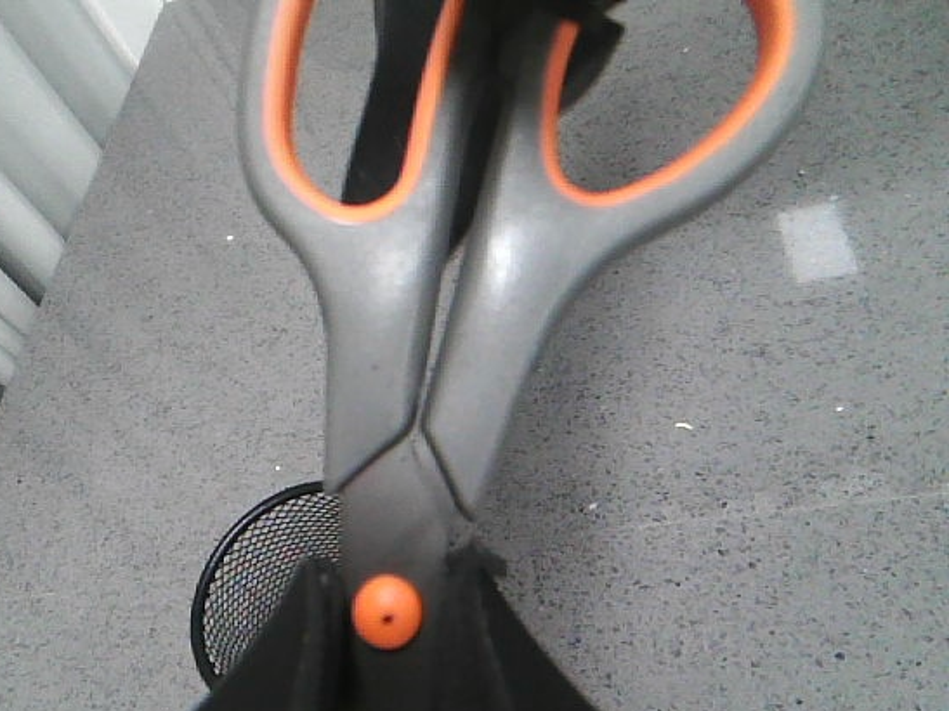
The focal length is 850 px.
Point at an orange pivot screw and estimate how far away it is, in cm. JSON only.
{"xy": [387, 611], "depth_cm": 11.3}
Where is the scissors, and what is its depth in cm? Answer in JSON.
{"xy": [399, 654], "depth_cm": 11.3}
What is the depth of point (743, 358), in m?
0.411
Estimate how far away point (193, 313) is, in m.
0.586
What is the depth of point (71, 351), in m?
0.606
